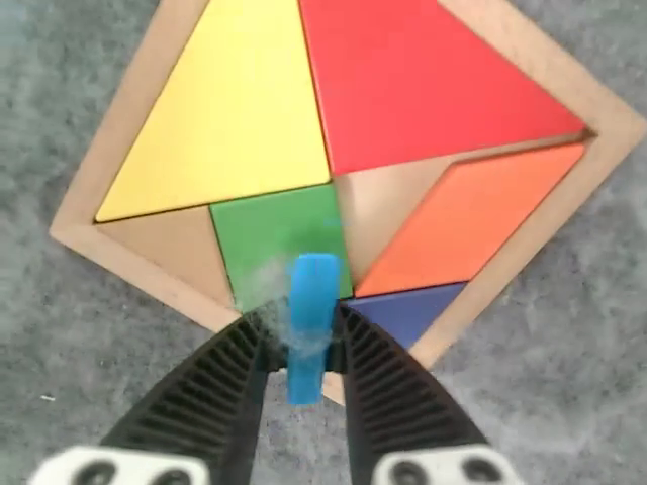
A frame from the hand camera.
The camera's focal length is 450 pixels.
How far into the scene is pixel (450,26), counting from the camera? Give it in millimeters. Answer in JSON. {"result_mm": 113}
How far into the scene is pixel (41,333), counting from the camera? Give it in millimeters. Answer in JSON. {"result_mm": 156}
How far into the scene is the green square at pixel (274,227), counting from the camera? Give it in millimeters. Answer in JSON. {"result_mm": 132}
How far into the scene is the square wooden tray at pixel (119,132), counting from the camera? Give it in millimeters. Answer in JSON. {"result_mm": 124}
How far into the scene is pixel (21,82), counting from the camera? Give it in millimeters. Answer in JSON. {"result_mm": 129}
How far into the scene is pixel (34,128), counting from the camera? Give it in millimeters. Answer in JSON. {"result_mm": 133}
